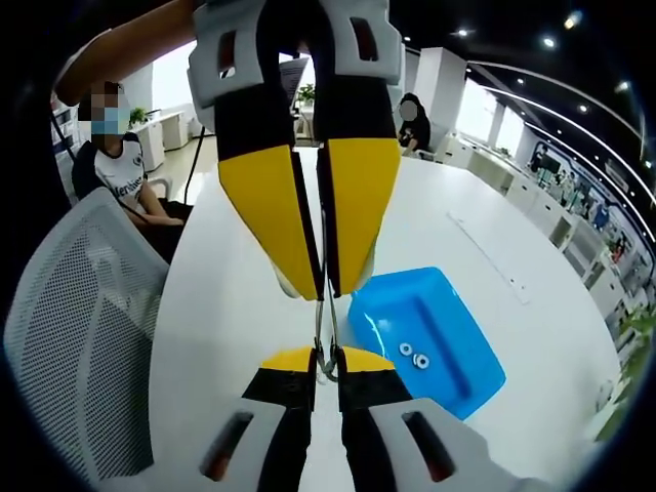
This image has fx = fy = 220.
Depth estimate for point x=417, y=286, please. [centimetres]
Close to 25.2 cm.
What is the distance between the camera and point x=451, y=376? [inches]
Maybe 7.3 in.
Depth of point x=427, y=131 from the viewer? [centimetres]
Its depth is about 183.0 cm.
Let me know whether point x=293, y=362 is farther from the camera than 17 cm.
nope
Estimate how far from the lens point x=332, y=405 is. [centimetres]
It's 16.2 cm away.
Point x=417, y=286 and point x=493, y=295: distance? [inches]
Looks like 7.1 in.
